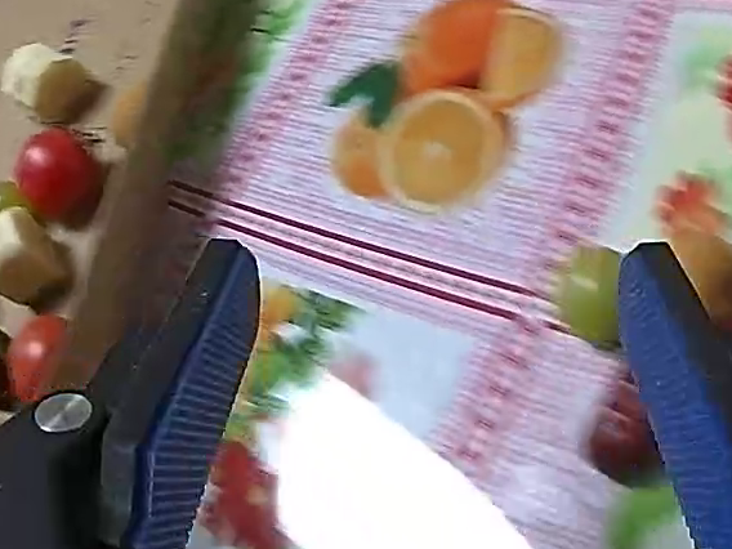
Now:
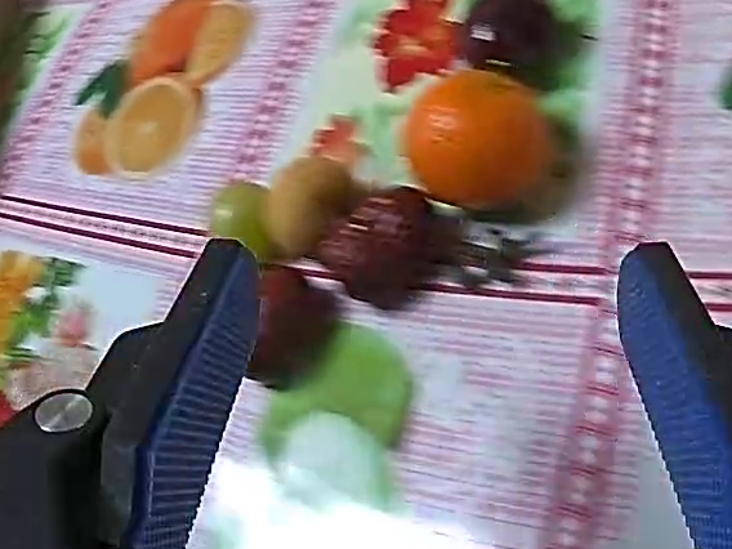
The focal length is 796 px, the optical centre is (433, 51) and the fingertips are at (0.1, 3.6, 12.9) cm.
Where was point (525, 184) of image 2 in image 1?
out of view
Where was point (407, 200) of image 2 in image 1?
out of view
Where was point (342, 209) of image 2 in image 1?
out of view
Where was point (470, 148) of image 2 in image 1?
out of view
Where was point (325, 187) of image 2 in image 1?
[721, 269]
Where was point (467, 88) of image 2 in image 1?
out of view
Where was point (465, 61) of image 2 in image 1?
out of view
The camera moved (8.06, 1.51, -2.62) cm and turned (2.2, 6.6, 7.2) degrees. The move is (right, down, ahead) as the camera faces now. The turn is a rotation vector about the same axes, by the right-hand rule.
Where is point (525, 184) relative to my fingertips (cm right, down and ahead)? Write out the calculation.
In image 1: out of view, so can't triangulate
Depth ≈ 19.0 cm
Right of the camera = (x - centre x) · depth / focal length = (525 - 433) · 19.0 / 796 = 2.2 cm
Down from the camera = (y - centre y) · depth / focal length = (184 - 51) · 19.0 / 796 = 3.2 cm
From the fingertips = (right, down, depth) - fingertips = (2.2, 3.2, 19.0) - (0.1, 3.6, 12.9) = (2.1, -0.4, 6.1) cm
Is that point where the fingertips would close? no
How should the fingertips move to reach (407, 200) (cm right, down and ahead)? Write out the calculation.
In image 1: out of view, so can't triangulate
Depth ≈ 19.3 cm
Right of the camera = (x - centre x) · depth / focal length = (407 - 433) · 19.3 / 796 = -0.6 cm
Down from the camera = (y - centre y) · depth / focal length = (200 - 51) · 19.3 / 796 = 3.6 cm
From the fingertips = (right, down, depth) - fingertips = (-0.6, 3.6, 19.3) - (0.1, 3.6, 12.9) = (-0.7, 0.0, 6.4) cm
Is that point where the fingertips would close? no
